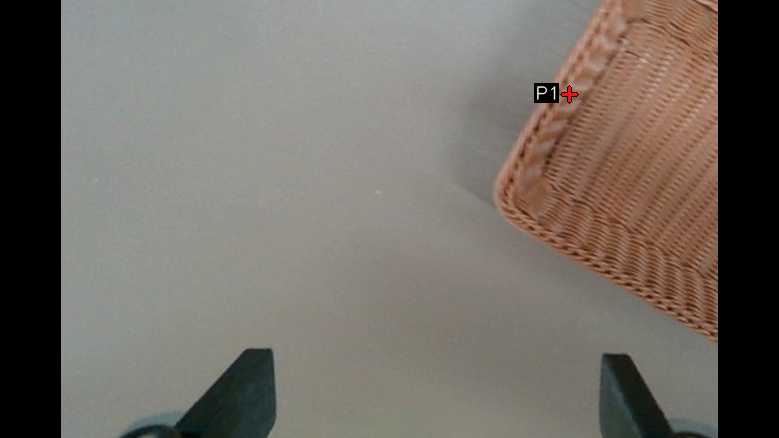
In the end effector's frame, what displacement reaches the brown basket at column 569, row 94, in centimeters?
9.0 right, 10.1 up, 30.9 forward
